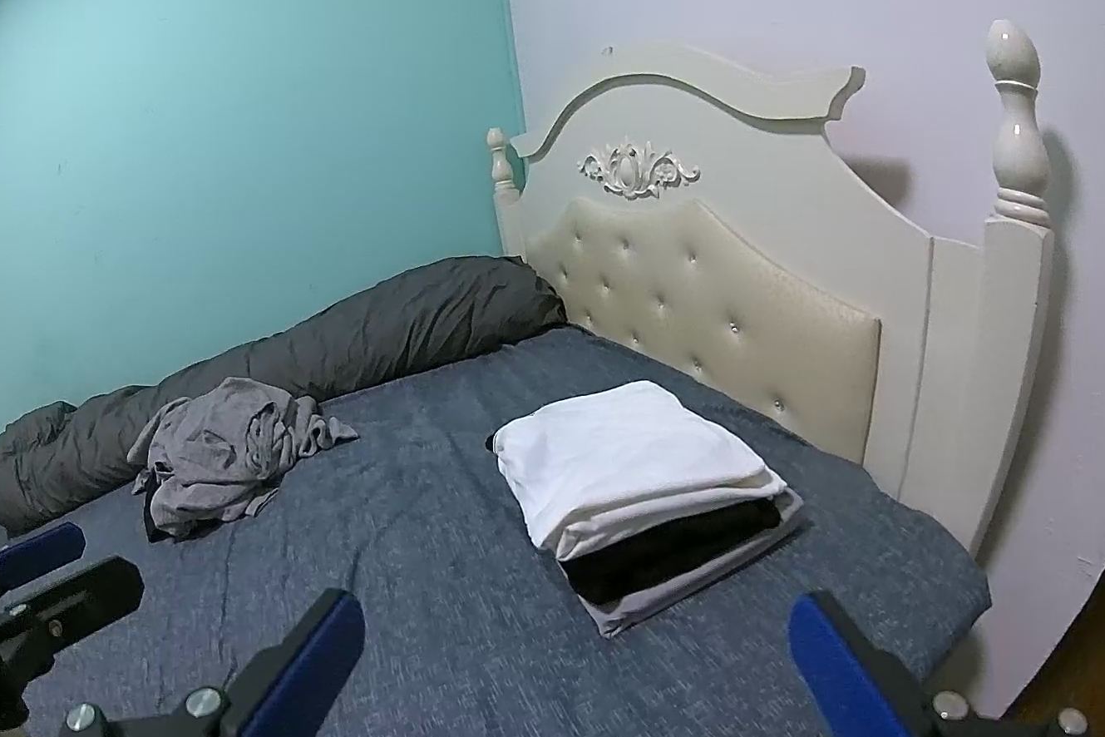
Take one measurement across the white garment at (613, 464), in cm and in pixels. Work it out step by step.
Actual size ≈ 24.1 cm
Endpoints: (514, 495), (726, 430)
Apparent size = √((726 - 514)² + (495 - 430)²) = 222 px
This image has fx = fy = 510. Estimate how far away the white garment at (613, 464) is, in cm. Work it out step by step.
Distance from the camera = focal length · actual size / apparent size = 510 · 24.1 / 222 = 55.4 cm
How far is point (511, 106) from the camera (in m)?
1.282
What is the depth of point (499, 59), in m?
1.195
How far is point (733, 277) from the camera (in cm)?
70.0
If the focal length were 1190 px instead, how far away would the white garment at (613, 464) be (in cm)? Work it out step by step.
Distance from the camera = focal length · actual size / apparent size = 1190 · 24.1 / 222 = 129.2 cm
